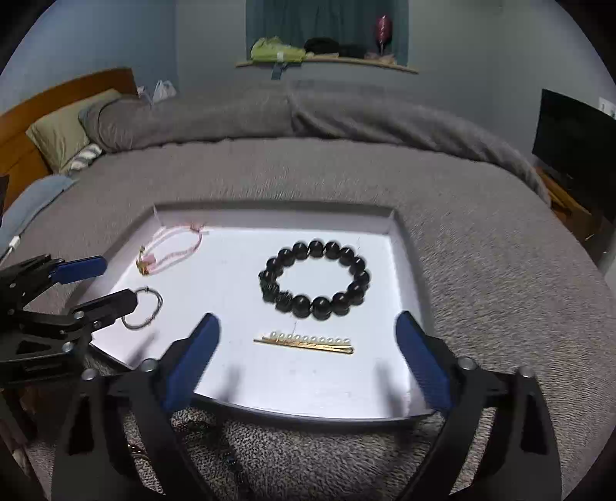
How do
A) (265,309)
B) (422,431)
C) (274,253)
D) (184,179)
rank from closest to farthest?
(422,431), (265,309), (274,253), (184,179)

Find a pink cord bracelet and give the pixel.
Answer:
(173,249)

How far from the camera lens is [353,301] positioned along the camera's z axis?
174mm

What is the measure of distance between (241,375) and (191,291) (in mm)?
93

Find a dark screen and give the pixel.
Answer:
(578,143)

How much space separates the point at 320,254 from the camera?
21.6 centimetres

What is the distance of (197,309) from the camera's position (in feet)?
0.59

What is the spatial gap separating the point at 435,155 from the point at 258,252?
0.49m

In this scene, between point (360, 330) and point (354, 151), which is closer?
point (360, 330)

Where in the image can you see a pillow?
[66, 131]

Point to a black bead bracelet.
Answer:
[316, 279]

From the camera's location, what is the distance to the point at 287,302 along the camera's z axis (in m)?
0.17

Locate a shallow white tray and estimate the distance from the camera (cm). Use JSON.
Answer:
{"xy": [385, 401], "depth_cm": 12.0}

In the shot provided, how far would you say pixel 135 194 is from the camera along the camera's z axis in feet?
1.23

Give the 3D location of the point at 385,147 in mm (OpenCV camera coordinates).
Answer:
(190, -250, 498)

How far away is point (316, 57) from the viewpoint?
4.985ft

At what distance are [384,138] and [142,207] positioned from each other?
1.799 feet

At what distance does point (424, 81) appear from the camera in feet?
4.88

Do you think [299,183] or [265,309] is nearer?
[265,309]

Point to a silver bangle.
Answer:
(148, 308)

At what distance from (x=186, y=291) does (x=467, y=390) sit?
0.21 metres

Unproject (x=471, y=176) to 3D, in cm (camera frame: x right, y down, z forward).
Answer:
(34.8, -16.0, 38.8)

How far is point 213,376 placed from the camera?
135mm
